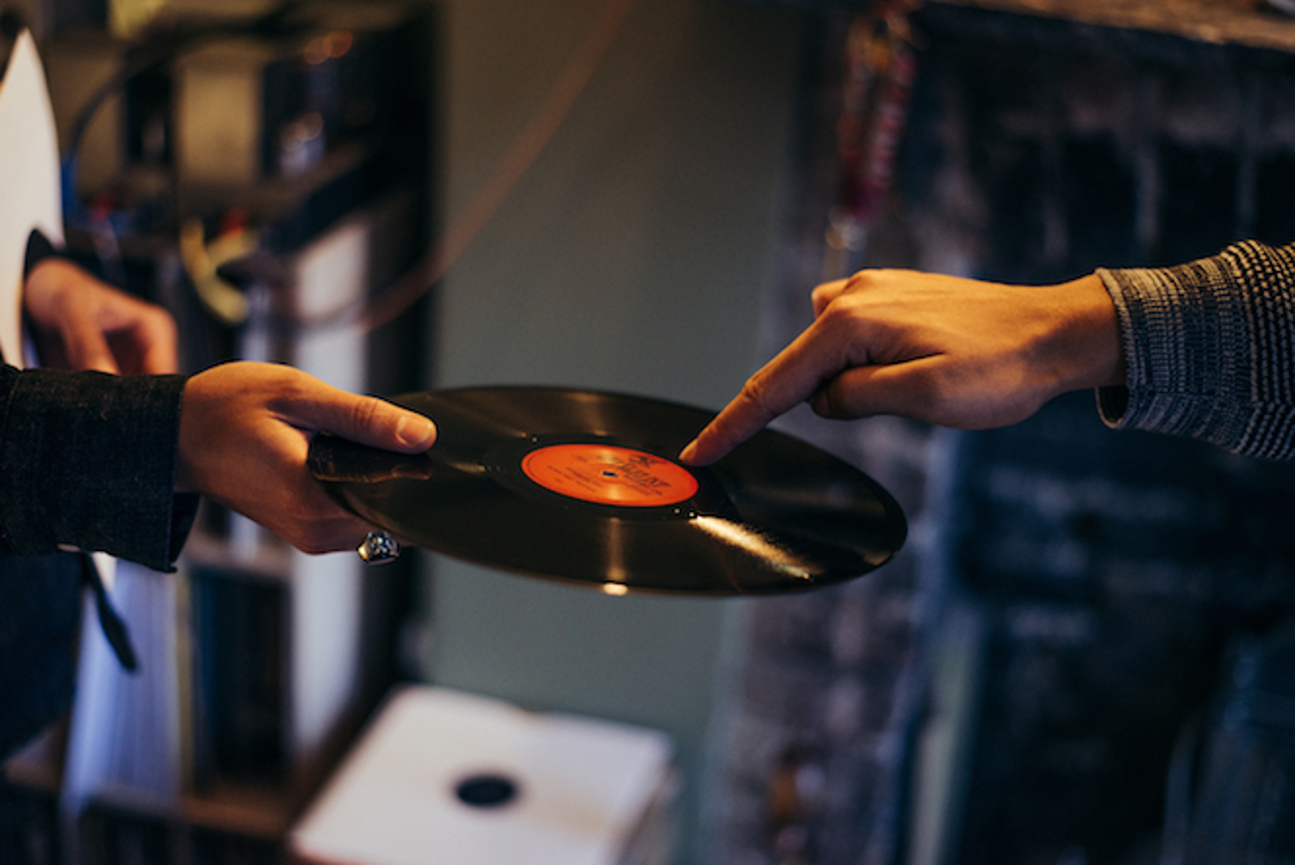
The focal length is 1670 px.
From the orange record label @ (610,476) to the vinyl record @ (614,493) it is 2.4 centimeters.
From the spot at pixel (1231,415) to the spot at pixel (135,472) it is 57.9 centimeters.
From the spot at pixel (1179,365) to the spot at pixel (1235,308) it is 4.2 centimeters.
